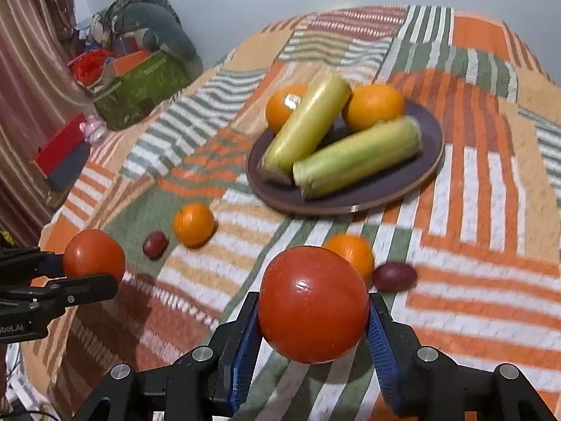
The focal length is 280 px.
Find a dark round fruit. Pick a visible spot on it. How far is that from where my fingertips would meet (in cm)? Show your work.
Where the fingertips would meet: pixel (314, 310), depth ≈ 12.9 cm
Dark round fruit: pixel (392, 277), depth ≈ 16.0 cm
Ahead = object depth - fingertip depth = 16.0 - 12.9 = 3.1 cm
Right of the fingertips ≈ 4.6 cm
Down from the fingertips ≈ -1.1 cm
Distance = √(ahead² + right² + down²) = √(3.1² + 4.6² + (-1.1)²) = 5.7 cm
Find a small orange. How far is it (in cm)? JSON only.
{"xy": [195, 223], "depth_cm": 22.0}
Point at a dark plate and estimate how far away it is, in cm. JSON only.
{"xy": [387, 186], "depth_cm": 21.4}
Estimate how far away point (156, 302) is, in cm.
19.5
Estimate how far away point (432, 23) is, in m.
0.42
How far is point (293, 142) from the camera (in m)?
0.23
